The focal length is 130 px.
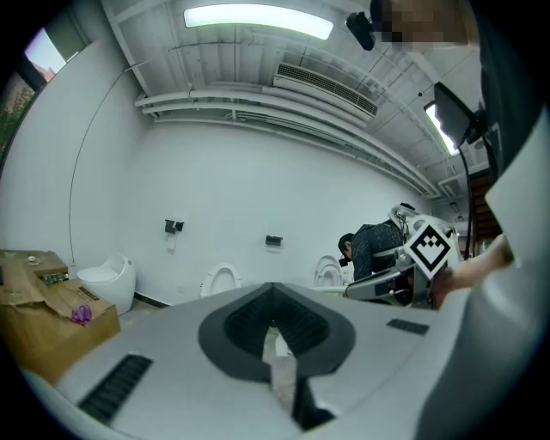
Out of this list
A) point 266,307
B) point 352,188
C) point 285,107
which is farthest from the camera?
point 352,188

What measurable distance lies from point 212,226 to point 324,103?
1998 mm

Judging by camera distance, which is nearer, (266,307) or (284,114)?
(266,307)

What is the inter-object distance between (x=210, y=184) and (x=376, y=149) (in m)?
2.550

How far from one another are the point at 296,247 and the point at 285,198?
60.3 centimetres

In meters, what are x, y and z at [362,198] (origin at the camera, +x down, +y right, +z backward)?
(-0.352, 1.431, -1.861)

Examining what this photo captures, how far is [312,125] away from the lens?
143.0 cm

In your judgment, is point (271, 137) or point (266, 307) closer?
point (266, 307)

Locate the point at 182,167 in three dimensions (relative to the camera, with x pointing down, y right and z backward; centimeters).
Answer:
(-66.4, -115.3, -137.2)

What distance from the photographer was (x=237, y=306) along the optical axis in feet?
0.224

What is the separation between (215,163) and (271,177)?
2.411 feet

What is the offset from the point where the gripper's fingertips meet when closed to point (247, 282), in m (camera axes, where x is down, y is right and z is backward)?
(0.649, -0.301, -1.244)

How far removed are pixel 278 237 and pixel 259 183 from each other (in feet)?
2.256

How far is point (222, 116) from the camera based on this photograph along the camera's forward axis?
1495 millimetres

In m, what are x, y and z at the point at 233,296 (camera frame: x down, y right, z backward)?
(0.054, -0.029, -0.082)

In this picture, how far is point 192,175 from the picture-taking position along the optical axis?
1.386 m

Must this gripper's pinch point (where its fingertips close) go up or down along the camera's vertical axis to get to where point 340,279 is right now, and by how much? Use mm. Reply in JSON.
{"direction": "down", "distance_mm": 592}

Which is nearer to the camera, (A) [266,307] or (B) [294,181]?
(A) [266,307]

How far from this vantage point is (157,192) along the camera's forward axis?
1273mm

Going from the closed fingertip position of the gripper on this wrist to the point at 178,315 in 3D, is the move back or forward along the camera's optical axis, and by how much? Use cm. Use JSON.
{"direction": "back", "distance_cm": 5.9}

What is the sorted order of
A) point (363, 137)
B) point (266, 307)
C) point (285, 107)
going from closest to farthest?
point (266, 307) < point (285, 107) < point (363, 137)

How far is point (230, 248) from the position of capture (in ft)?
4.505

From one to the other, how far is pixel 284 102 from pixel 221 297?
5.845ft

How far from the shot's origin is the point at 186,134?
1428 millimetres

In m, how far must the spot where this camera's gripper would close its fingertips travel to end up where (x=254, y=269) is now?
1.395

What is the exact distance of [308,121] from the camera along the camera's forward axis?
4.584ft

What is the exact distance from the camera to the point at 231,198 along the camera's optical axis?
57.02 inches
